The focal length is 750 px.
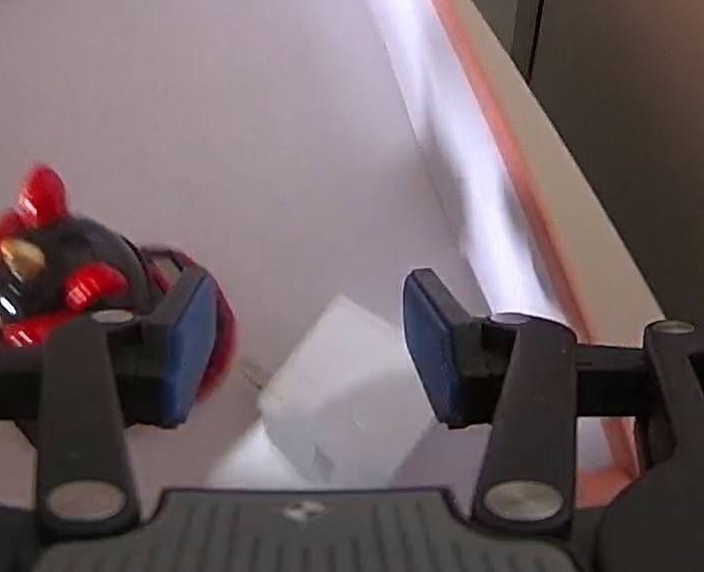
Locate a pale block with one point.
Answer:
(336,382)

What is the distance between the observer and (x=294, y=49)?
0.341 metres

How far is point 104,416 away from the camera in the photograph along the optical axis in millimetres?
75

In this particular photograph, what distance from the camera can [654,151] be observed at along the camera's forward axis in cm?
43.7

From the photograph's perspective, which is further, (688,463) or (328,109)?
(328,109)

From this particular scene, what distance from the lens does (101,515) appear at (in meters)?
0.060

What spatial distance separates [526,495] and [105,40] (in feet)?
1.163

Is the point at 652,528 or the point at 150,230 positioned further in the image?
the point at 150,230

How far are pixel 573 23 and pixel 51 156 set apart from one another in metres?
0.362

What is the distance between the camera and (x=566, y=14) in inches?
19.43

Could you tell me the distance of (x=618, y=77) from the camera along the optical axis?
452 mm

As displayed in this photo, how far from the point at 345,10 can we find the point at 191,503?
325 mm

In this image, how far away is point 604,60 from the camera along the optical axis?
46.2 centimetres

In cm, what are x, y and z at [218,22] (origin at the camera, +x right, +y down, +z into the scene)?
(-6.7, -13.1, 35.2)

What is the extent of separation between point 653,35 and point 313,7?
20.1cm

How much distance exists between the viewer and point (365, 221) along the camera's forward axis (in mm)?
301

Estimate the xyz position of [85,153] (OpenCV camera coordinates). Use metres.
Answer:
(-0.125, -0.059, 0.329)

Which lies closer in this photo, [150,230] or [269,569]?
[269,569]
